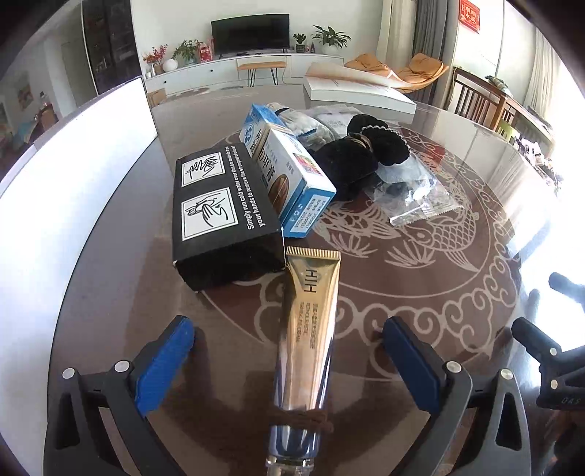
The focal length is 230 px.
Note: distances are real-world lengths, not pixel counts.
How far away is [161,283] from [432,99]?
2878mm

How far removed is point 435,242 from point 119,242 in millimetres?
255

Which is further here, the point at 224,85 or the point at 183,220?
the point at 224,85

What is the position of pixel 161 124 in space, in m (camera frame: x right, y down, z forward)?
(-0.212, -0.220, 0.293)

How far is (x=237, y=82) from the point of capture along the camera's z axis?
6.661ft

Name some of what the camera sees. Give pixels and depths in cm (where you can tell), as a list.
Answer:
- black box (223, 216): 11.4 cm
- gold tube (311, 322): 10.6 cm
- clear plastic packet (416, 194)
- round glass table (420, 278)
- white board (72, 190)

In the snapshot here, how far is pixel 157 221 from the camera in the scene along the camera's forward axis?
16.1cm

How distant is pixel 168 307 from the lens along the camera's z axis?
122 mm

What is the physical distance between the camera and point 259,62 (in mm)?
1825

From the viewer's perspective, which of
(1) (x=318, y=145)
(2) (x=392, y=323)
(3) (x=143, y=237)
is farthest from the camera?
(1) (x=318, y=145)

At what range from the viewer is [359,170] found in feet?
0.492

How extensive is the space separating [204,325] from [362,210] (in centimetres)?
13.7

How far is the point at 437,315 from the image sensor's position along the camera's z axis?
11.6 cm

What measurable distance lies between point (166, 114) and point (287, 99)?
0.754ft

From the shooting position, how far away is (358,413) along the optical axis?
8.9cm

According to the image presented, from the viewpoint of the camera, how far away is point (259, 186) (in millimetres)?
129

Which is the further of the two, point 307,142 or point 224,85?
point 224,85

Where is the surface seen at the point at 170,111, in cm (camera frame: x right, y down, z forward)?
(-22.3, -27.4, 33.0)
